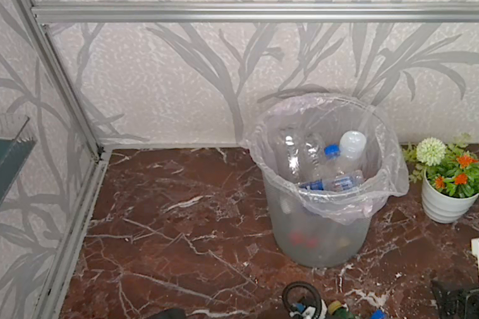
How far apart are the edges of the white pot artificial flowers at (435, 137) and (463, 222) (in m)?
0.210
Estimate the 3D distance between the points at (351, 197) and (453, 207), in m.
0.353
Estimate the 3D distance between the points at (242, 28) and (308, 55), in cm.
16.2
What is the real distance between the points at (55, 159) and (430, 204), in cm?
87.7
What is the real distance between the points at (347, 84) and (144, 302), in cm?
67.6
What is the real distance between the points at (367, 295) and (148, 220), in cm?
53.1
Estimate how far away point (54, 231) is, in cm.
108.6
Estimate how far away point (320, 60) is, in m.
1.082
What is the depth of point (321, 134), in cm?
98.9
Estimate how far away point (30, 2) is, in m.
0.934
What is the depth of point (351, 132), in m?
0.950
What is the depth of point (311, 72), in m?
1.103
